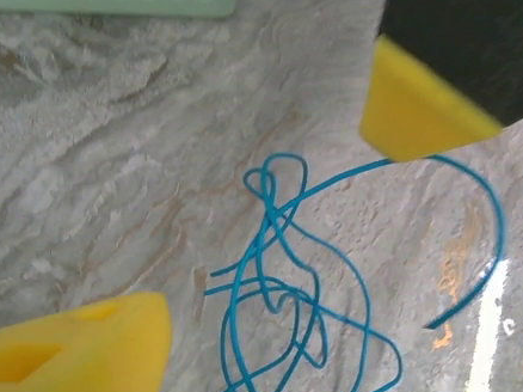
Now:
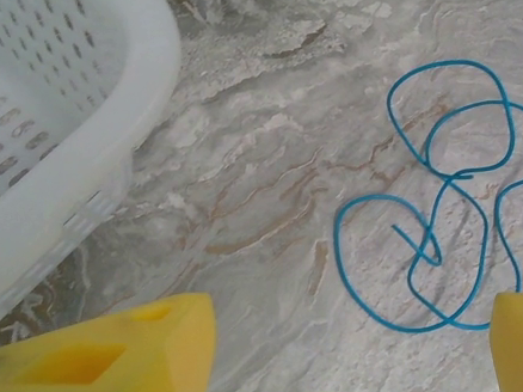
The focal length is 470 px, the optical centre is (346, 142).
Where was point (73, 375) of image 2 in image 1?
on the gripper
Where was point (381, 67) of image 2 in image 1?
[229, 89]
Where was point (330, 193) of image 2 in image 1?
[199, 219]
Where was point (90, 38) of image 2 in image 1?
out of view
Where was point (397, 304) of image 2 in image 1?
[281, 306]
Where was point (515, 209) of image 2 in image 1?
[376, 192]
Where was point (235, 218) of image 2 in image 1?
[108, 267]
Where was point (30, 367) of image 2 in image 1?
on the gripper
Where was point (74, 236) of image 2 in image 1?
out of view
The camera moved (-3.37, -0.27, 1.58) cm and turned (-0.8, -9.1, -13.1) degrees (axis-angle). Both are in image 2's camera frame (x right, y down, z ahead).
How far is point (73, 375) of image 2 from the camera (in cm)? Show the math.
Same point in image 1: it moves with the camera, so can't triangulate
Depth by eye ≈ 7.0 cm
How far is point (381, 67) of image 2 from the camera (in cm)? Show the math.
Same point in image 1: (229, 89)
Lens distortion: small
With the camera's turn undone = (229, 89) rotated by (0.8, 9.1, 13.1) degrees = (320, 68)
Shift in x = 320 - 381 = -61 px
Pixels from centre = 320 - 346 = -26 px
Depth = (focal length * move right - pixels from centre * move ahead) / shift = (470 * (-3.37) - (-26) * 1.58) / (-61) = (-1583.9 - (-41.08)) / (-61) = -1542.82 / (-61) = 25.3 cm
